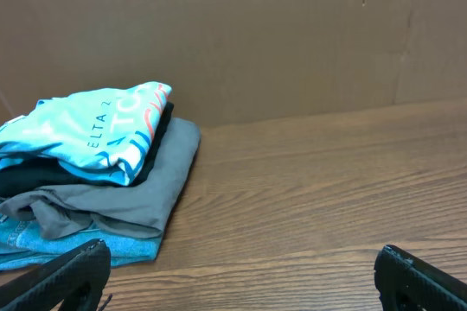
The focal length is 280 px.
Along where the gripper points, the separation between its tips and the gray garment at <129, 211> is 0.180 m.
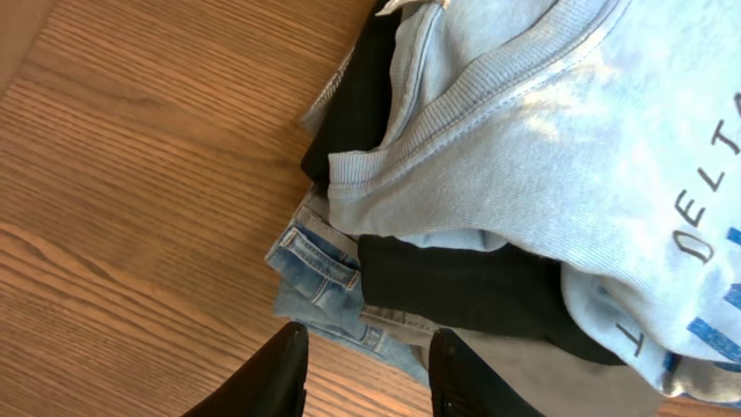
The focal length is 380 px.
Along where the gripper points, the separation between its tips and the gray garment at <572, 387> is 0.074 m.
